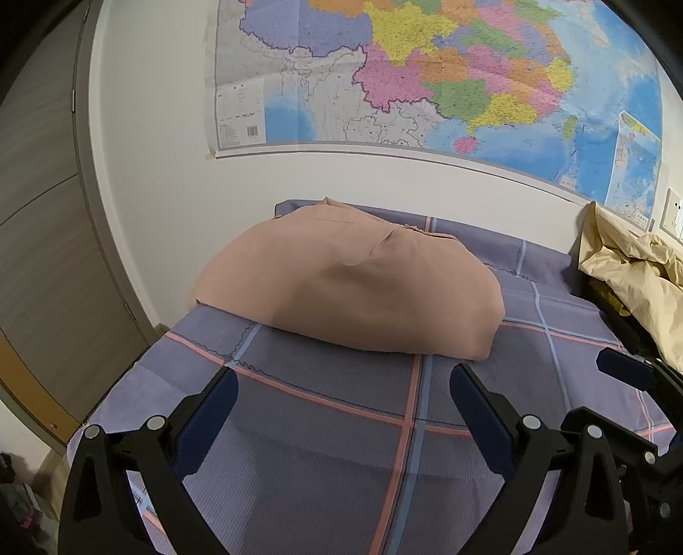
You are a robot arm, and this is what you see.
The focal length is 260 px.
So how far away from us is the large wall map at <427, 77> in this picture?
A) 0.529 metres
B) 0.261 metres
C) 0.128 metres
B
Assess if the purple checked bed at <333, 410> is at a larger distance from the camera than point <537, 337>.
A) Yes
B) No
B
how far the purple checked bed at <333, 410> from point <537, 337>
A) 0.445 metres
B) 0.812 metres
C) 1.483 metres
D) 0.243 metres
D
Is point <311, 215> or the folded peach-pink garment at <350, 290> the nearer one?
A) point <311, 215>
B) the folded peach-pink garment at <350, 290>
B
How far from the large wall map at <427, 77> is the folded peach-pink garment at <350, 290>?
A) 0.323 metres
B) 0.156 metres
A
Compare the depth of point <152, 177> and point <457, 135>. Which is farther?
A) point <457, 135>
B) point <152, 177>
B
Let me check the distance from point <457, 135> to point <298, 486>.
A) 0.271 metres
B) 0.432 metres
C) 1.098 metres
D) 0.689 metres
B
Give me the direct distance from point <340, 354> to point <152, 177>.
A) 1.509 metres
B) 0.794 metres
B
